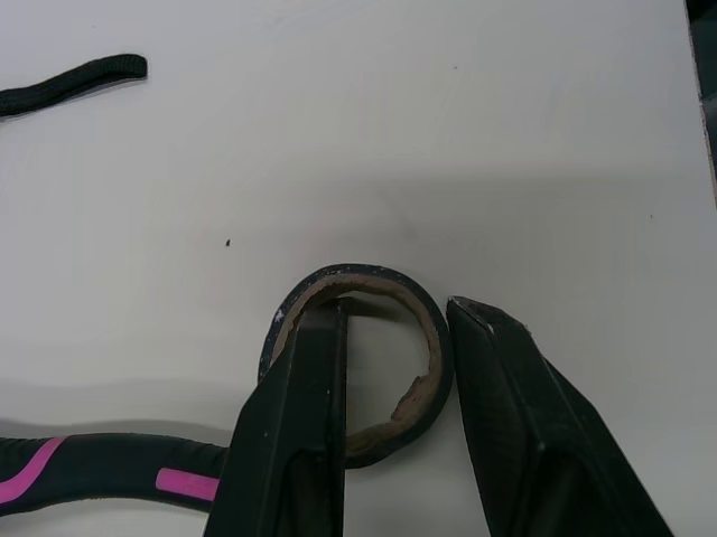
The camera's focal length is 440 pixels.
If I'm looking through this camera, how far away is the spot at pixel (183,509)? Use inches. 3.7 in
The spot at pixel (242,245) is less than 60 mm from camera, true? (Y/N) N
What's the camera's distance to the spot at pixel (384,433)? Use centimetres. 8.5 cm
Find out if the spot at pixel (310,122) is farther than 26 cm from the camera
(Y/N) N
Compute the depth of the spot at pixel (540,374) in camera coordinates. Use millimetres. 67 mm
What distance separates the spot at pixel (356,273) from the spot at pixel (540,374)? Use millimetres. 44 mm
